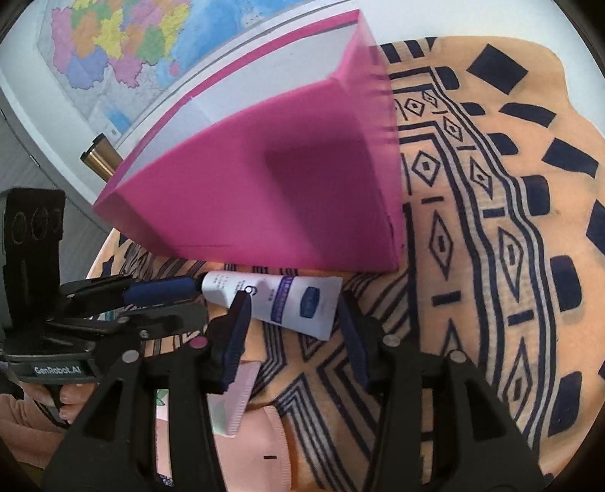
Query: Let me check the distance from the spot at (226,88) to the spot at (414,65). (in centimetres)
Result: approx. 25.1 centimeters
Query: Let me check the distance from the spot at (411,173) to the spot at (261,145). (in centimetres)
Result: approx. 12.7 centimeters
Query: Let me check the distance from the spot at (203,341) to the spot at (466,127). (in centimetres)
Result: approx. 24.1 centimeters
